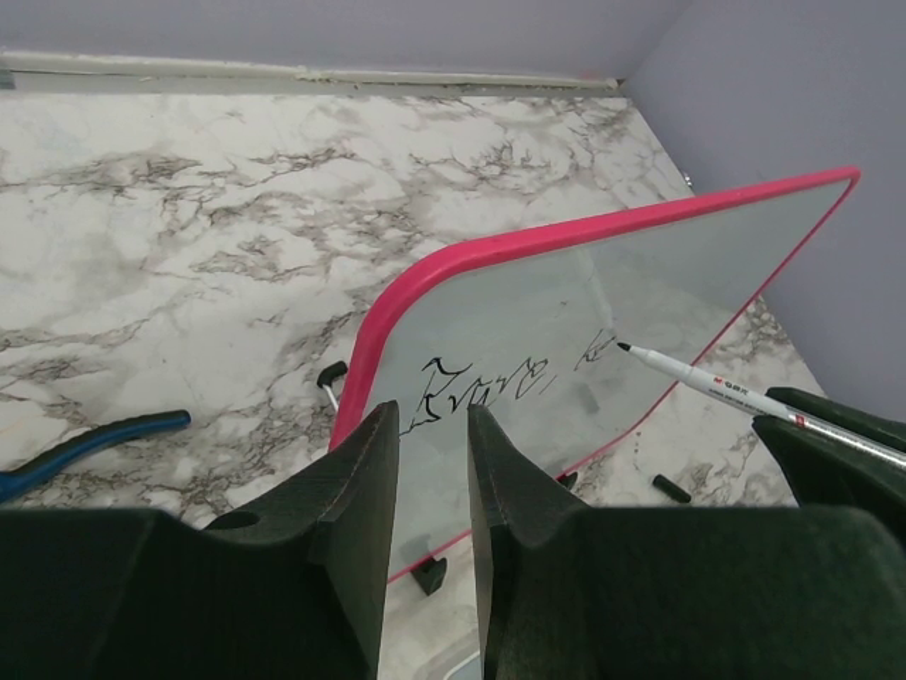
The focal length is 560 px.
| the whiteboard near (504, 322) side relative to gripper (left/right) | Right. |
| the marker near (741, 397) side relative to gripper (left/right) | Right. |
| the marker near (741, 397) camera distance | 24.6 cm. |
